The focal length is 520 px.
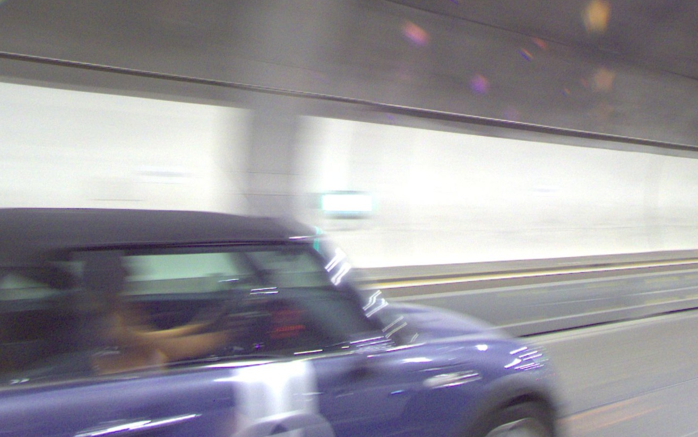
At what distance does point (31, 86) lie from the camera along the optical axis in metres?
7.86

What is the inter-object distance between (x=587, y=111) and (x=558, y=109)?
106 centimetres

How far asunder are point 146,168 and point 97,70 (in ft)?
5.54

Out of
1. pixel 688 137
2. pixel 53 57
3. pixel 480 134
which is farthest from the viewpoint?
pixel 688 137

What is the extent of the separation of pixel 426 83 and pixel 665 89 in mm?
8261

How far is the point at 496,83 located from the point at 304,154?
4852 mm

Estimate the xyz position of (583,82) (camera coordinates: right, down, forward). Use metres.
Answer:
(5.95, -3.32, 13.19)

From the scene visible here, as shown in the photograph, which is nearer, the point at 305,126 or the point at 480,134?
the point at 305,126

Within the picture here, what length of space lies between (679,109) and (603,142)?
117 inches

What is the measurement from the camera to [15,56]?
7.59 m

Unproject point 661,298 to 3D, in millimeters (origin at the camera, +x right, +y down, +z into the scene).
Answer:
(4260, 1043, 7144)

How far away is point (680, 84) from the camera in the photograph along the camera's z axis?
14949 millimetres

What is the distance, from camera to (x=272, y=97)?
31.9 ft

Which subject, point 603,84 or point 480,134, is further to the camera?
point 603,84

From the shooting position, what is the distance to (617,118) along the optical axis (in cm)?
1464

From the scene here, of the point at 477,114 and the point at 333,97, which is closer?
the point at 333,97

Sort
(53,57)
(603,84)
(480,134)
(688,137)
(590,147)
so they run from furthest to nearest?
(688,137), (590,147), (603,84), (480,134), (53,57)

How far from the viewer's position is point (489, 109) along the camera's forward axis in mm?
12349

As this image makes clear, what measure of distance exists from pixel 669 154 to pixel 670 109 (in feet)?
5.95

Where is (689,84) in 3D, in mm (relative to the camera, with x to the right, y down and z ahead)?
(9947, -3761, 15116)

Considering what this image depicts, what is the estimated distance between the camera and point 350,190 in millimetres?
11013

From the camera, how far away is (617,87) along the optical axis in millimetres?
13895

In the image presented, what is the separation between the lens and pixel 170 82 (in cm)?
876
